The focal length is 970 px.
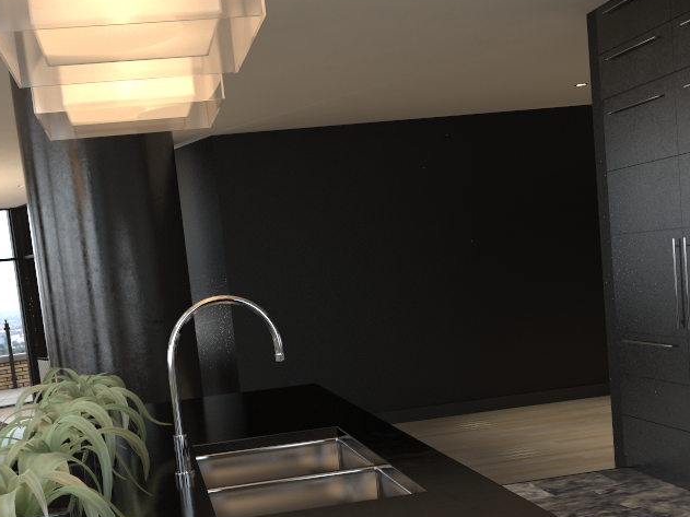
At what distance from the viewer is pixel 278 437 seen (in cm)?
272

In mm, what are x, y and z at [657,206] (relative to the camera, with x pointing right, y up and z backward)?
(1546, 250, -4929)

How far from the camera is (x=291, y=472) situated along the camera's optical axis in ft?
8.93

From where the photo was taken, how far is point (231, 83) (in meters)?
6.39

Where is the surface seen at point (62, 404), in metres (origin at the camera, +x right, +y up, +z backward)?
(-0.67, -0.34, -2.24)

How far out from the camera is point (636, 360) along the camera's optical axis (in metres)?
5.22

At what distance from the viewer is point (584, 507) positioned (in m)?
4.67

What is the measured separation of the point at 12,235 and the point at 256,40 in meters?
9.10

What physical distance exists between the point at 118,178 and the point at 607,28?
2658 mm

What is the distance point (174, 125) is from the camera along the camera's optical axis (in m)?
3.40

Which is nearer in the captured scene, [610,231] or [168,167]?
[168,167]

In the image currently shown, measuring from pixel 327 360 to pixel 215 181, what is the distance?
1.86 metres

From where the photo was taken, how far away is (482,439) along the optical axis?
7.70 metres

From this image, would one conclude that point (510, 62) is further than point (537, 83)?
No

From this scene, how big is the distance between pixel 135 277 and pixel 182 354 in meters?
0.49

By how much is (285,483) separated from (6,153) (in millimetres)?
6790

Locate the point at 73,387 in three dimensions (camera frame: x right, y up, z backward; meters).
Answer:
(-0.72, -0.34, -2.52)

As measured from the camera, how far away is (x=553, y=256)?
9.22 meters

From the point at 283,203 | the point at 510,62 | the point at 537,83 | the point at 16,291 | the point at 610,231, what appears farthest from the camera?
the point at 16,291

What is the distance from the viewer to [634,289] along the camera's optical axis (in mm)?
5195

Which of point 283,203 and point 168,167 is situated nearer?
point 168,167

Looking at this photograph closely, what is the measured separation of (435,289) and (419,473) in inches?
274

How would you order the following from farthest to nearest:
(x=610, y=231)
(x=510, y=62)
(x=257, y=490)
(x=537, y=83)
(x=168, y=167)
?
(x=537, y=83)
(x=510, y=62)
(x=610, y=231)
(x=168, y=167)
(x=257, y=490)
